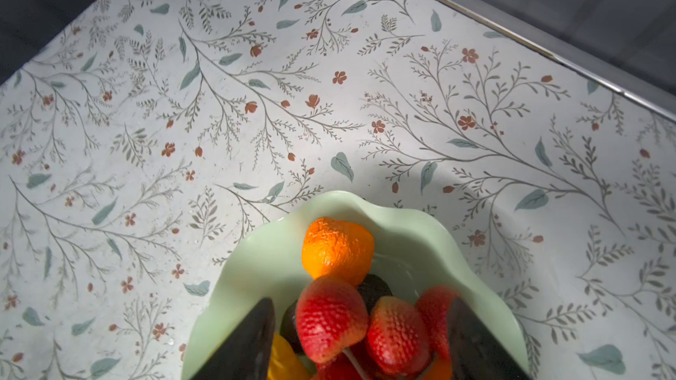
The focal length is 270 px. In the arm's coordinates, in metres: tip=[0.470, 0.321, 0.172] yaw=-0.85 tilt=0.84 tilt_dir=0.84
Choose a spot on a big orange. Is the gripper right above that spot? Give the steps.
Big orange: at (336, 252)
Where the gripper would land: (379, 288)
Offset right in the picture ≈ -0.026 m
Offset up in the picture ≈ 0.022 m
Picture right, in the arm's axes = (cos(yaw), sin(yaw)) = (cos(-0.85), sin(-0.85)) = (0.660, -0.751)
Picture up, in the arm's axes = (-sin(yaw), cos(yaw)) = (0.751, 0.660)
Move = offset right × picture right + offset up × picture up = -0.026 × (0.660, -0.751) + 0.022 × (0.751, 0.660) = (-0.001, 0.034) m
Target = tip + move = (0.470, 0.321) + (-0.001, 0.034) = (0.469, 0.355) m
Length of the move = √((-0.001)² + 0.034²) = 0.034 m
Lined up (within 0.02 m)? 0.034 ≥ 0.02, so no
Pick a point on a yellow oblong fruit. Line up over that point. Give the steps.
Yellow oblong fruit: at (288, 374)
Where the gripper would land: (379, 288)
Offset right in the picture ≈ -0.062 m
Offset up in the picture ≈ -0.049 m
Picture right, in the arm's axes = (cos(yaw), sin(yaw)) = (cos(-0.85), sin(-0.85)) = (0.660, -0.751)
Picture up, in the arm's axes = (-sin(yaw), cos(yaw)) = (0.751, 0.660)
Move = offset right × picture right + offset up × picture up = -0.062 × (0.660, -0.751) + (-0.049) × (0.751, 0.660) = (-0.078, 0.014) m
Target = tip + move = (0.470, 0.321) + (-0.078, 0.014) = (0.392, 0.335) m
Length of the move = √((-0.078)² + 0.014²) = 0.079 m
Lined up already (within 0.02 m)? 0.079 ≥ 0.02, so no
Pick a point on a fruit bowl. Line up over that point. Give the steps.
Fruit bowl: at (417, 257)
Where the gripper would land: (379, 288)
Offset right in the picture ≈ 0.029 m
Offset up in the picture ≈ 0.020 m
Picture right, in the arm's axes = (cos(yaw), sin(yaw)) = (cos(-0.85), sin(-0.85)) = (0.660, -0.751)
Picture up, in the arm's axes = (-sin(yaw), cos(yaw)) = (0.751, 0.660)
Move = offset right × picture right + offset up × picture up = 0.029 × (0.660, -0.751) + 0.020 × (0.751, 0.660) = (0.034, -0.009) m
Target = tip + move = (0.470, 0.321) + (0.034, -0.009) = (0.504, 0.312) m
Length of the move = √(0.034² + (-0.009)²) = 0.035 m
Lined up already (within 0.02 m)? 0.035 ≥ 0.02, so no
